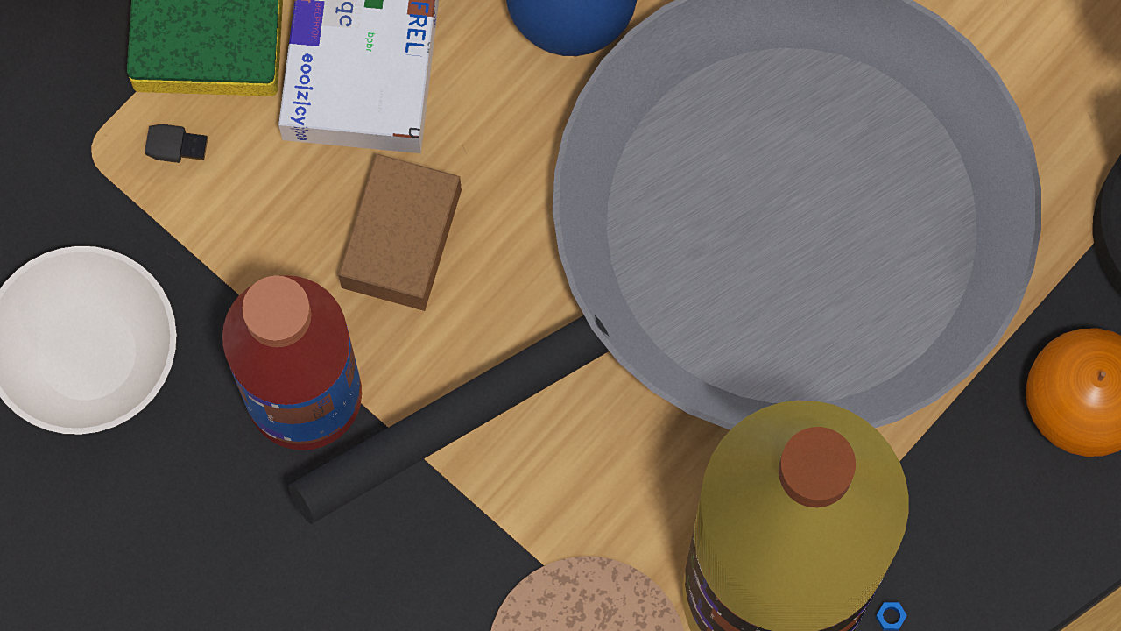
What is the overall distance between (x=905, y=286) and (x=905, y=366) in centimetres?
4.1

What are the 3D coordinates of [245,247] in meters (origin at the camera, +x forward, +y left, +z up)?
(1.702, 0.158, 0.034)

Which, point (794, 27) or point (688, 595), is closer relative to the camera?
point (688, 595)

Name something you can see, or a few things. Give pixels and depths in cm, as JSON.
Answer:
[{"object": "bottle", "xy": [292, 361], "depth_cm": 154.3}, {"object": "nut", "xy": [886, 625], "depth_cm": 164.8}]

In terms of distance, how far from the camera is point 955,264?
1695mm

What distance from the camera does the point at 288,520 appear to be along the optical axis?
65.69 inches

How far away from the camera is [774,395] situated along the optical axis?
167.8 centimetres

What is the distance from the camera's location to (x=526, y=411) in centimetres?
168.1

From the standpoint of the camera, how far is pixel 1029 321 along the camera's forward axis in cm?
169.3

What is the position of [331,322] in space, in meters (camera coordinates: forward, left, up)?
(1.557, 0.105, -0.003)

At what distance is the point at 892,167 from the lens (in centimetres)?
170.8

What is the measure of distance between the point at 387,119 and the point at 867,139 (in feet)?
0.796

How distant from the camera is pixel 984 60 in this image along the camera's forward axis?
5.507 feet

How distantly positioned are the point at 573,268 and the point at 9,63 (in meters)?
0.315

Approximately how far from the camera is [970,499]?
167.1 centimetres

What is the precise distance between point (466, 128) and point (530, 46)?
5.4cm
